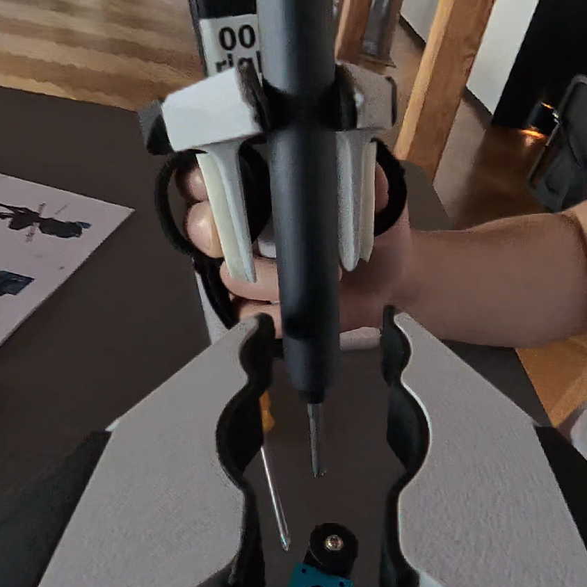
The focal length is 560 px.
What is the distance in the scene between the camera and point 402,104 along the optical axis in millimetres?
4883

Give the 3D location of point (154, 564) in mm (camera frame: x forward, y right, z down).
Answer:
(69, -18, 35)

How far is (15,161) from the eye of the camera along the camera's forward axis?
52.6 cm

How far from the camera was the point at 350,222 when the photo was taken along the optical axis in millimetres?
179

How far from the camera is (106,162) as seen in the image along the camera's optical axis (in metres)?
0.56

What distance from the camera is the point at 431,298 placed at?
353 millimetres

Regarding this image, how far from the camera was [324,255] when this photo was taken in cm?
14.4

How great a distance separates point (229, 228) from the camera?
17.4 centimetres

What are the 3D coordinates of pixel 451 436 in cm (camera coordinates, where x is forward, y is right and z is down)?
(8.8, 2.6, 2.4)

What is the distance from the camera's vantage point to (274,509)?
274 millimetres

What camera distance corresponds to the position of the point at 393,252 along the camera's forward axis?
0.27 m
